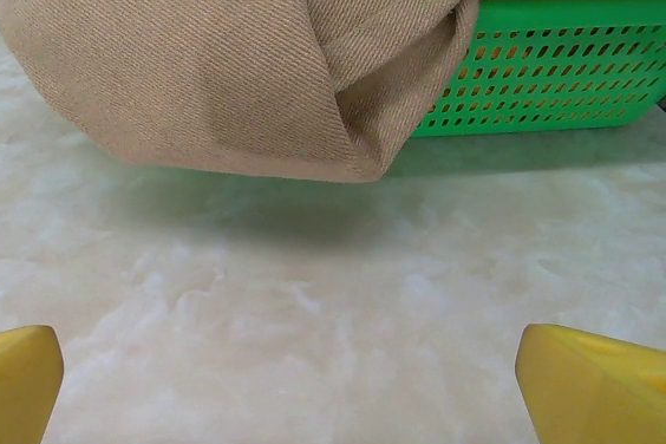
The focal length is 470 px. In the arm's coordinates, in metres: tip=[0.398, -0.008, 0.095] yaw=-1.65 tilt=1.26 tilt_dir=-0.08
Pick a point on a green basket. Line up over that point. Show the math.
Green basket: at (548, 63)
Where the gripper would land: below the picture
Offset right in the picture ≈ 0.117 m
Offset up in the picture ≈ 0.140 m
Picture right, in the arm's axes = (cos(yaw), sin(yaw)) = (cos(-1.65), sin(-1.65)) = (-0.079, -0.997)
Picture up, in the arm's axes = (-sin(yaw), cos(yaw)) = (0.997, -0.079)
Move = offset right · picture right + offset up · picture up = 0.117 · (-0.079, -0.997) + 0.140 · (0.997, -0.079) = (0.130, -0.128) m
New position = tip + move = (0.398, -0.008) + (0.130, -0.128) = (0.528, -0.136) m
Length of the move = √(0.130² + (-0.128)²) = 0.182 m
Already lined up (within 0.02 m)? 0.182 ≥ 0.02, so no
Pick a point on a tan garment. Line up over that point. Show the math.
Tan garment: at (230, 40)
Where the gripper would land: below the picture
Offset right in the picture ≈ -0.017 m
Offset up in the picture ≈ 0.084 m
Picture right, in the arm's axes = (cos(yaw), sin(yaw)) = (cos(-1.65), sin(-1.65)) = (-0.079, -0.997)
Picture up, in the arm's axes = (-sin(yaw), cos(yaw)) = (0.997, -0.079)
Move = offset right · picture right + offset up · picture up = -0.017 · (-0.079, -0.997) + 0.084 · (0.997, -0.079) = (0.085, 0.010) m
New position = tip + move = (0.398, -0.008) + (0.085, 0.010) = (0.483, 0.002) m
Length of the move = √(0.085² + 0.010²) = 0.086 m
Already lined up (within 0.02 m)? 0.086 ≥ 0.02, so no
